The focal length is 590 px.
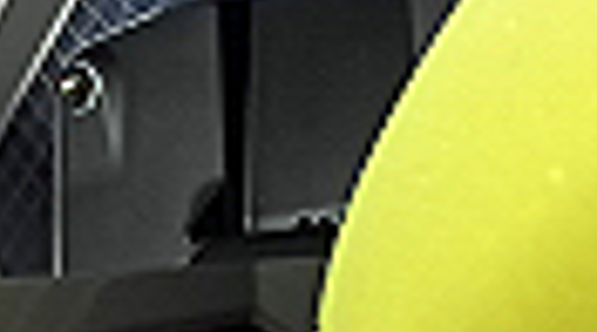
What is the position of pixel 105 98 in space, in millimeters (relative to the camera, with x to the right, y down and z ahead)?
(-195, -67, 648)

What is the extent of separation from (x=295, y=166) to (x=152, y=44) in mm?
203

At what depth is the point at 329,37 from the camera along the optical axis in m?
0.57

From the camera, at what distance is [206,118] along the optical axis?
576 mm

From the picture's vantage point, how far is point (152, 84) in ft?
2.04

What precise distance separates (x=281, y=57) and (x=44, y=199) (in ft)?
2.38

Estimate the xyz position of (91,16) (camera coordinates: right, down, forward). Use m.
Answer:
(-0.347, -0.250, 1.091)

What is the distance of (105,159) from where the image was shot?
0.65 meters

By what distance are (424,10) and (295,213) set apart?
0.20 metres

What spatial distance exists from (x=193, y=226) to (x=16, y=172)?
76.8cm

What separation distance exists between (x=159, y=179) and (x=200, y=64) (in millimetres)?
118

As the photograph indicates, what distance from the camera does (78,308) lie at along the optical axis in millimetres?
214

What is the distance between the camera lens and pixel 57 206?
68.2 cm

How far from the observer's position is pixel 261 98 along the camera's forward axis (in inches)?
23.26

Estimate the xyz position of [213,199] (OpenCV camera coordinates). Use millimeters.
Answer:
(-75, 32, 550)

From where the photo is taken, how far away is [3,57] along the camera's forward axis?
1114mm

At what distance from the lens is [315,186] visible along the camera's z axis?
532 mm
